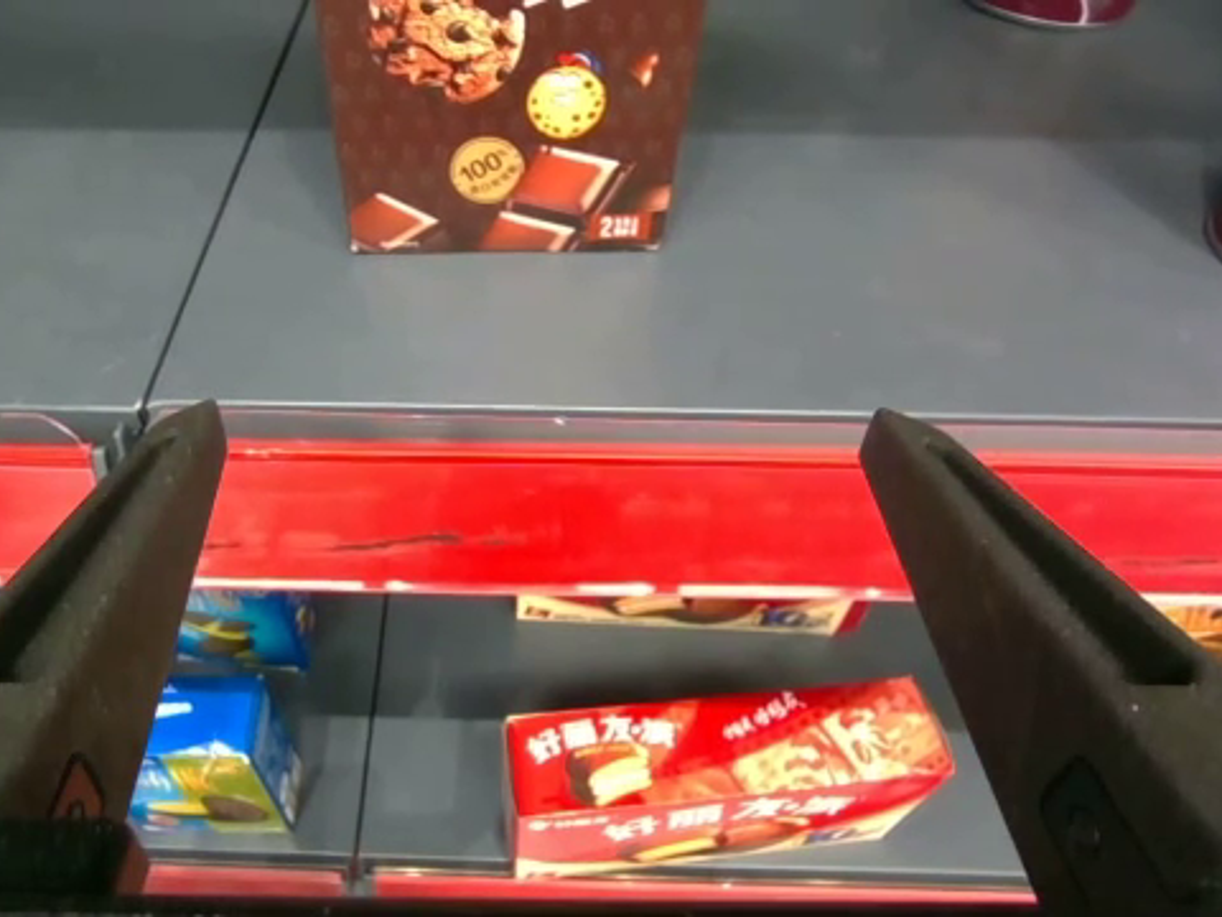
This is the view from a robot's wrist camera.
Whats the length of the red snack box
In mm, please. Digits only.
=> 250
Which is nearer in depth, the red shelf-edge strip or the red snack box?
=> red shelf-edge strip
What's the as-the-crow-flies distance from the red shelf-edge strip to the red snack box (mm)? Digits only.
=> 320
